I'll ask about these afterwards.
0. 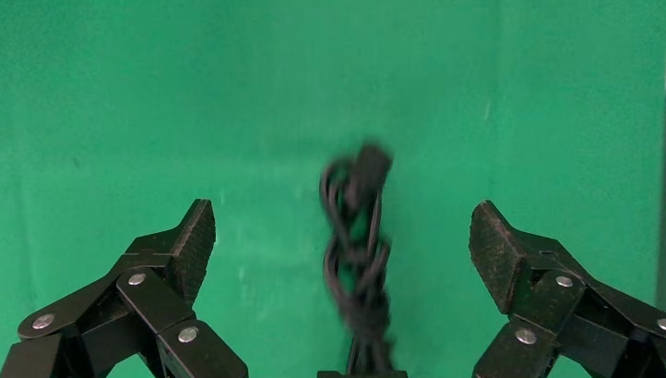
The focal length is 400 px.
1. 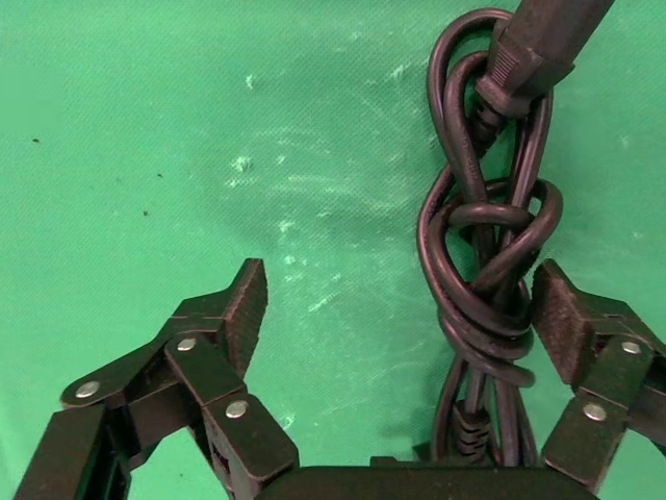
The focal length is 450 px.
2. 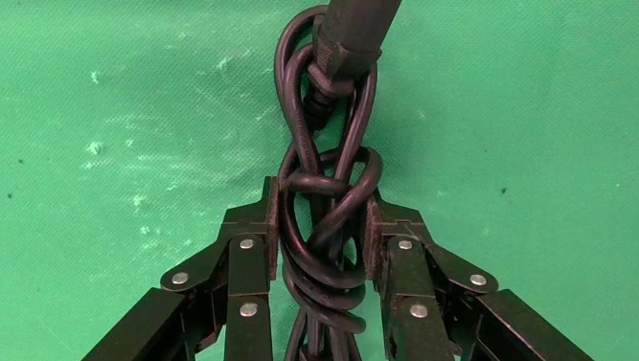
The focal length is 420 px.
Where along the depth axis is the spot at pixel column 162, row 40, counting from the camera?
0.164 m.
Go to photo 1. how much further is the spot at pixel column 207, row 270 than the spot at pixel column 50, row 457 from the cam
It's 0.117 m deeper.
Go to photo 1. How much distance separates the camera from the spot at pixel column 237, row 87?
That's 0.173 m.
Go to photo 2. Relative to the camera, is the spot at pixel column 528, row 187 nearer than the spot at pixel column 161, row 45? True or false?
false
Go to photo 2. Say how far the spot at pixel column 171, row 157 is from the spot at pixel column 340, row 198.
My estimate is 0.079 m.
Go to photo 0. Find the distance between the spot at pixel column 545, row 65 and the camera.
Approximately 0.268 m.
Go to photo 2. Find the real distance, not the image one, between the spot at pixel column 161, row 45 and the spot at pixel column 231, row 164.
Best guess: 0.056 m.
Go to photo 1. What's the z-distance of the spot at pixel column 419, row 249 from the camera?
About 0.163 m from the camera.
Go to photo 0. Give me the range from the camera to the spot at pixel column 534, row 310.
Roughly 0.097 m from the viewpoint.
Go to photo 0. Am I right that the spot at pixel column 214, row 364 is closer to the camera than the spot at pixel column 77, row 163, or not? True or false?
true
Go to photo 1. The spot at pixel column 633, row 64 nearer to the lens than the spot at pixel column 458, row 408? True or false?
true
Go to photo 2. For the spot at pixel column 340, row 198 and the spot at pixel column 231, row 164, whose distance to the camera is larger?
The spot at pixel column 231, row 164 is farther.
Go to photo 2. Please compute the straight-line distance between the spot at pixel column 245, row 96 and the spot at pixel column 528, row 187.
Looks like 0.133 m.
